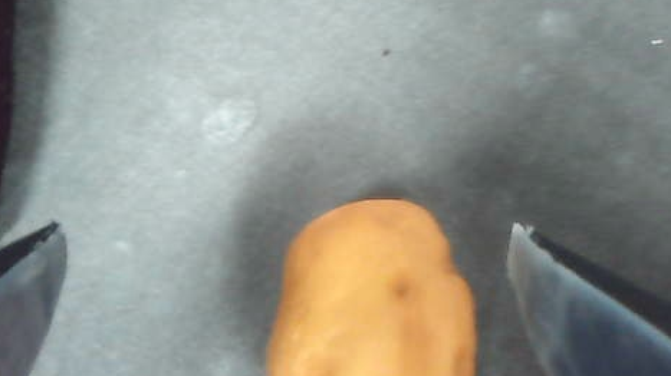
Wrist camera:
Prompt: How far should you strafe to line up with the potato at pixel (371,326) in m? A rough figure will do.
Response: right: 0.02

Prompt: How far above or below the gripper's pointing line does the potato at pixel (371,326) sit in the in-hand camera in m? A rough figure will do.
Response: down: 0.05

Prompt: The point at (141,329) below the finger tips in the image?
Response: yes

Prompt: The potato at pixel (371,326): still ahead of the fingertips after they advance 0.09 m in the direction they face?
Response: no

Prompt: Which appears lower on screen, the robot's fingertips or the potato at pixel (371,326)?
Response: the potato at pixel (371,326)

